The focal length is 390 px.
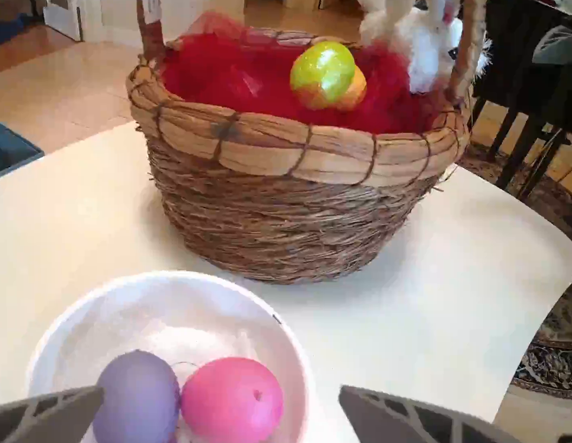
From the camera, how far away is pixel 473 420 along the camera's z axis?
79mm

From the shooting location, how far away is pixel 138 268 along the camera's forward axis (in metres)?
0.280

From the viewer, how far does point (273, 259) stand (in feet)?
0.874

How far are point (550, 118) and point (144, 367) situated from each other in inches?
46.72

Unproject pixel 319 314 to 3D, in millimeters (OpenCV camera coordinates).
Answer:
(26, 65, 279)

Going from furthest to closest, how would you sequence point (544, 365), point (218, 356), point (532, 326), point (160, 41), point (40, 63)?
1. point (40, 63)
2. point (544, 365)
3. point (532, 326)
4. point (160, 41)
5. point (218, 356)

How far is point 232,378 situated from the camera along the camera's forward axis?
0.516ft

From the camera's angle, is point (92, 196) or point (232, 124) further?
point (92, 196)

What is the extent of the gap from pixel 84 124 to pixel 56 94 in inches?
19.73

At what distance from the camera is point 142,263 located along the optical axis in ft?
0.934

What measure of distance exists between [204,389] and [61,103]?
2513 mm

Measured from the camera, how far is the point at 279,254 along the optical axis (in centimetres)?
26.4

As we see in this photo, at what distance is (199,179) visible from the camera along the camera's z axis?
23.5cm

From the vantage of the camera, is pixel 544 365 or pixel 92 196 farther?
pixel 544 365

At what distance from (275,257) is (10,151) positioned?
4.759ft

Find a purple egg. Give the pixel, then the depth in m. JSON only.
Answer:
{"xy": [135, 415], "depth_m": 0.148}

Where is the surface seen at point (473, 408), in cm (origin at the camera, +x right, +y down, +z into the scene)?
(12.5, 11.7, 24.2)

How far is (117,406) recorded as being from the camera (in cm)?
14.8

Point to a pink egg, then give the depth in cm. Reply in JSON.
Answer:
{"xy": [230, 402], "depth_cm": 15.0}
